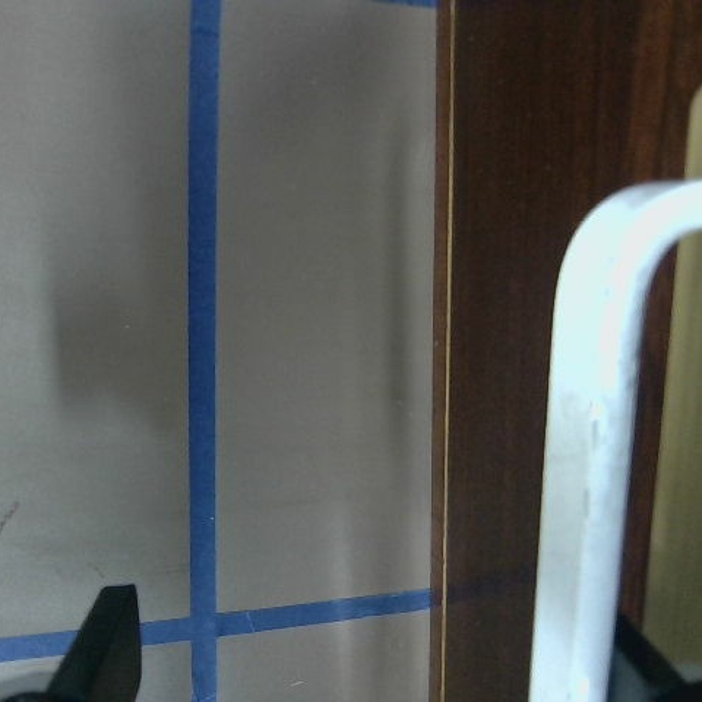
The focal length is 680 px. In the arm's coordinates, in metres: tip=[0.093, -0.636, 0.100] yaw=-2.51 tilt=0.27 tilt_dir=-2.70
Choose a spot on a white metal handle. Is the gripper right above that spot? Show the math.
White metal handle: at (616, 249)
Spot straight below the gripper: (250, 461)
Offset right in the picture ≈ 0.051 m
Offset up in the picture ≈ 0.080 m
Picture right, in the arm's axes = (cos(yaw), sin(yaw)) = (cos(-2.51), sin(-2.51)) = (-0.807, -0.590)
Picture up, in the arm's axes = (-sin(yaw), cos(yaw)) = (0.590, -0.807)
Move = offset right · picture right + offset up · picture up = 0.051 · (-0.807, -0.590) + 0.080 · (0.590, -0.807) = (0.006, -0.095) m
New position = tip + move = (0.093, -0.636) + (0.006, -0.095) = (0.099, -0.731) m
Length of the move = √(0.006² + (-0.095)²) = 0.095 m
Lined up (within 0.02 m)? 0.095 ≥ 0.02, so no
